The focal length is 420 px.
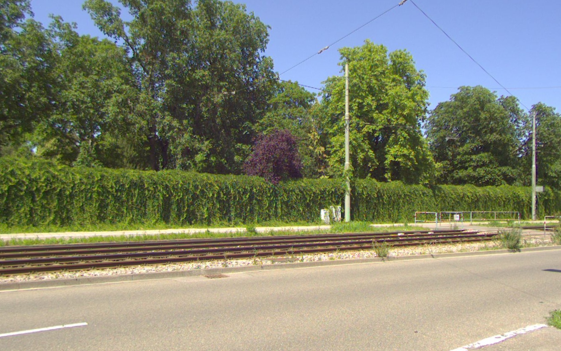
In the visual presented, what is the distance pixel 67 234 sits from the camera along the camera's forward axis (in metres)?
14.4

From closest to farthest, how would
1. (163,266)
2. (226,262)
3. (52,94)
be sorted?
(163,266)
(226,262)
(52,94)

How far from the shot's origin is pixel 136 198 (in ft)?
66.8

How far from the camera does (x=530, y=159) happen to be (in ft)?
145

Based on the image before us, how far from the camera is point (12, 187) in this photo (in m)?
17.2

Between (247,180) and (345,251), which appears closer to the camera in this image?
(345,251)

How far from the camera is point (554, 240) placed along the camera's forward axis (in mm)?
16271

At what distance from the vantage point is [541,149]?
45.9 m

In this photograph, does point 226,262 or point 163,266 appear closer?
point 163,266

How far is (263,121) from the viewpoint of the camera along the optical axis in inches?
1126

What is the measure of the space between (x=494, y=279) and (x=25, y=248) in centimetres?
1284

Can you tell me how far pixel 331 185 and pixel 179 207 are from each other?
35.6 ft

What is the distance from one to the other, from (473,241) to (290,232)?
7.59 meters

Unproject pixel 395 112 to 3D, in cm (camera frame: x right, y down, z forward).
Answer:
(876, -458, 3292)

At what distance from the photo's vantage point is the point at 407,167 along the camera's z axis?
114ft

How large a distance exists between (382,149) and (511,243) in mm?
22372

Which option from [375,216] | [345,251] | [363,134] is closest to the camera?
[345,251]

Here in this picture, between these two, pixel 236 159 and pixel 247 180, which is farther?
pixel 236 159

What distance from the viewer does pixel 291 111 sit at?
168 feet

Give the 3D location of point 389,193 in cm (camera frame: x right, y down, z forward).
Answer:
(814, 130, 3179)

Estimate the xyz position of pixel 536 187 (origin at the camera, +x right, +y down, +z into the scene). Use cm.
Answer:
(2629, 126, 4489)

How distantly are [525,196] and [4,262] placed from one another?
46.6 m

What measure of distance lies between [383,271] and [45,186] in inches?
616
